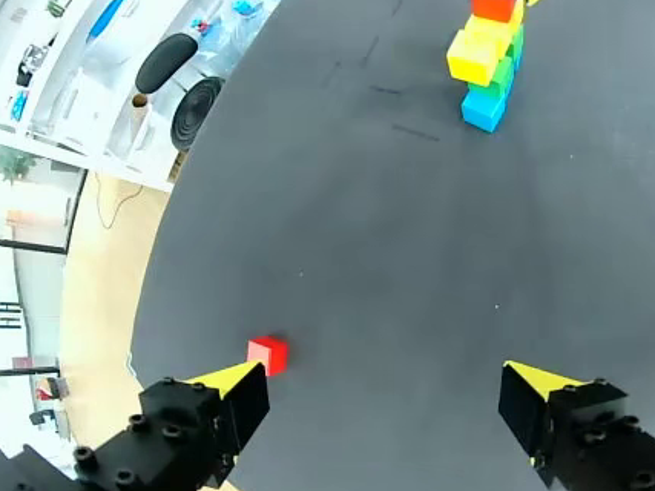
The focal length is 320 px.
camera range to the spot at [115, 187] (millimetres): 2021
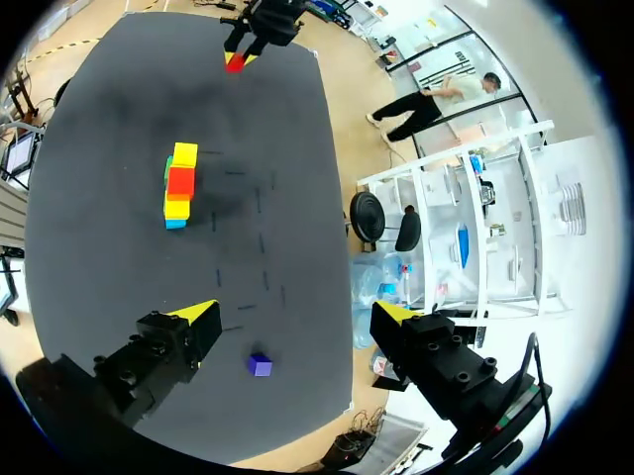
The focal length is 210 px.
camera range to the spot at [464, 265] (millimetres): 1063
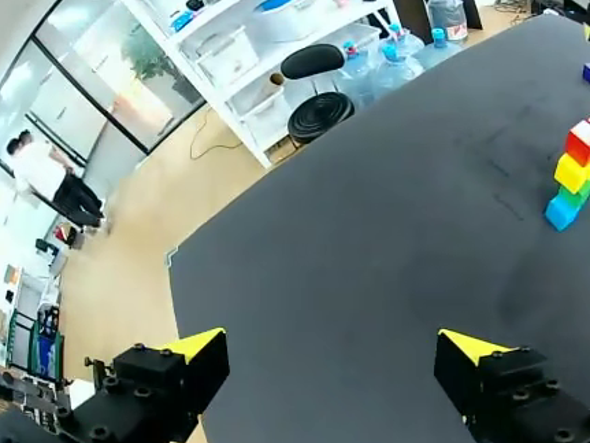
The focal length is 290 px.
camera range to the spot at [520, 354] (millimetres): 60
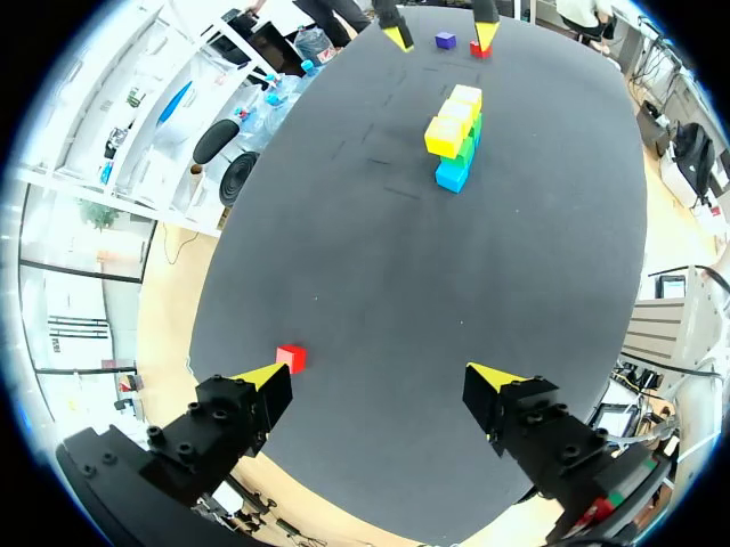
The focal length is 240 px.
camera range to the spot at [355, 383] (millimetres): 287
